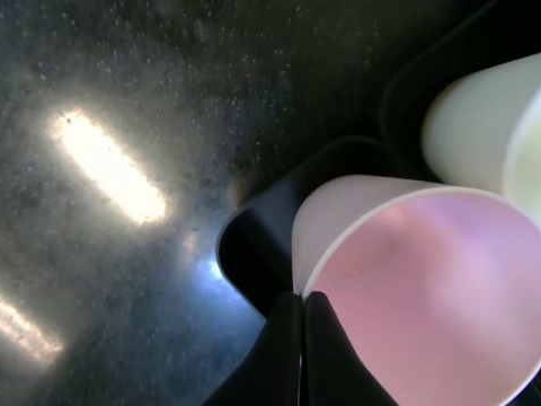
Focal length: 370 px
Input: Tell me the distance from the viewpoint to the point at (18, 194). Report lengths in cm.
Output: Seen from the camera, the point at (18, 194) lies at a depth of 18.2 centimetres.
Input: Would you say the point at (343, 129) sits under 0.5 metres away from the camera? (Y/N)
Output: Y
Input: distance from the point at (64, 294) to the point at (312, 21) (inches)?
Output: The point at (64, 294) and the point at (312, 21) sit about 7.4 inches from each other.
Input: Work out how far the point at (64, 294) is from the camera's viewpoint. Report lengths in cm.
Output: Relative to the camera, the point at (64, 294) sits at a depth of 19.6 centimetres.
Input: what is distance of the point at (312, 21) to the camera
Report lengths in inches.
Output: From the viewpoint of this photo, the point at (312, 21) is 7.0 inches away.
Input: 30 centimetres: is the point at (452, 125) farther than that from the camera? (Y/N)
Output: N
